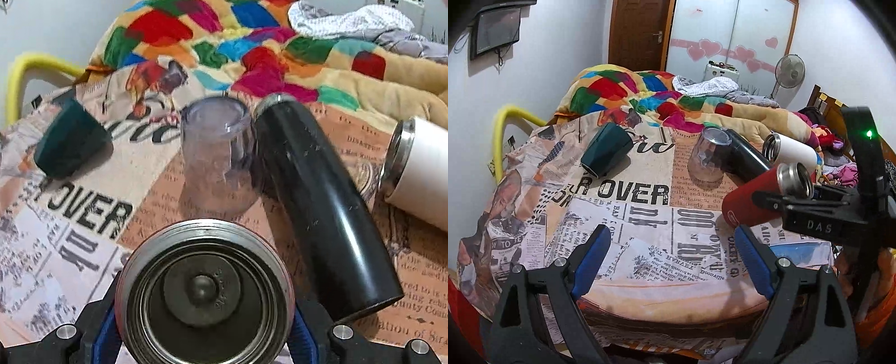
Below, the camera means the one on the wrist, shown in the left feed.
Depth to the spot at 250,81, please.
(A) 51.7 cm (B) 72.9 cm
A

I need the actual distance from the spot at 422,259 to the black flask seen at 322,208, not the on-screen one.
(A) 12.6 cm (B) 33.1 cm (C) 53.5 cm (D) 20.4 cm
A

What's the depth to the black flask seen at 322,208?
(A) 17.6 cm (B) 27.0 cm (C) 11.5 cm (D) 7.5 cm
A

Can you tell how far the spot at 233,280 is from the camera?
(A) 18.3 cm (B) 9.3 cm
B

